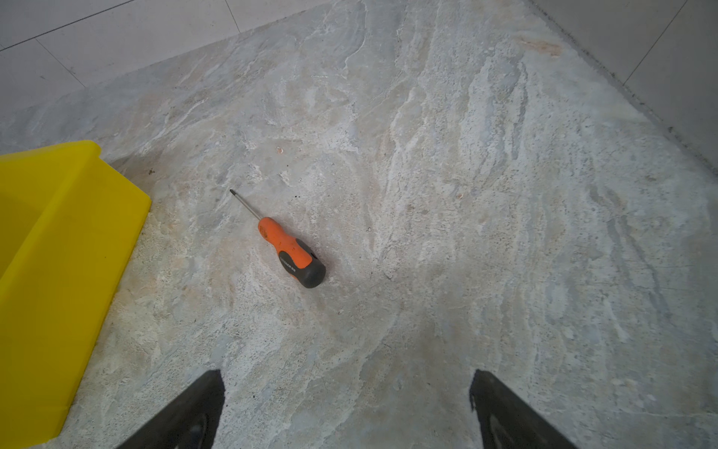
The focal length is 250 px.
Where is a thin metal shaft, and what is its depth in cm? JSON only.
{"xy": [235, 194], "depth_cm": 25.3}
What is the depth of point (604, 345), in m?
0.15
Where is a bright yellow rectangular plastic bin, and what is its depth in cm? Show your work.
Location: (73, 208)
Edges: (75, 142), (75, 392)
Size in pixels = 392 - 142 = 250 px
True size ~ 19.9 cm
Distance from the camera = focal length * true size / size in pixels = 250 * 19.9 / 250 = 19.9 cm
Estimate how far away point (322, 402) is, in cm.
16.5
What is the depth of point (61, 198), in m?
0.20
